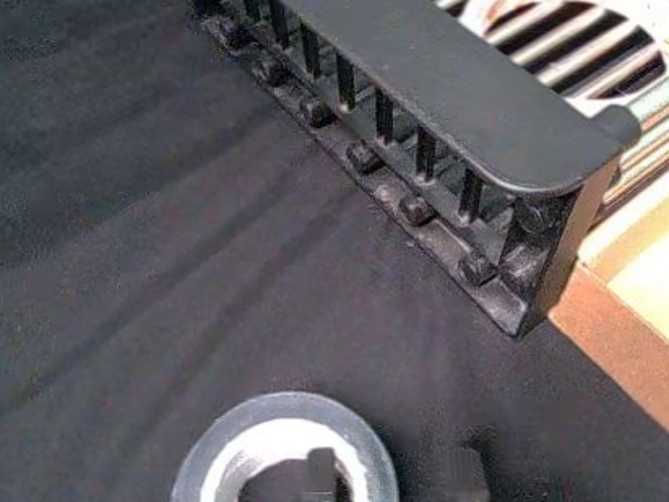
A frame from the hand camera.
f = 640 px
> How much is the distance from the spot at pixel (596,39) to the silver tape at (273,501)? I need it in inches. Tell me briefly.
Best guess: 8.7 inches.
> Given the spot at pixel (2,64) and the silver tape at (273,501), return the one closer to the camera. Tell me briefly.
The silver tape at (273,501) sits closer.
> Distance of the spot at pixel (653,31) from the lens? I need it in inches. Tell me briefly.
It's 10.3 inches away.
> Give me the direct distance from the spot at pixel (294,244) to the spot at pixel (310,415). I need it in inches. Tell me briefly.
Close to 2.9 inches.
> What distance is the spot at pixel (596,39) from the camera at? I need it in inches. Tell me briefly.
About 10.4 inches.
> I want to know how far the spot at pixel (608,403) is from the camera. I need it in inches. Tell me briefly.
Roughly 7.6 inches.
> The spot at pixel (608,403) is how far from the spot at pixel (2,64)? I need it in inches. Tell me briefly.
Just about 11.9 inches.
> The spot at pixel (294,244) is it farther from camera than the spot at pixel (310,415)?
Yes.
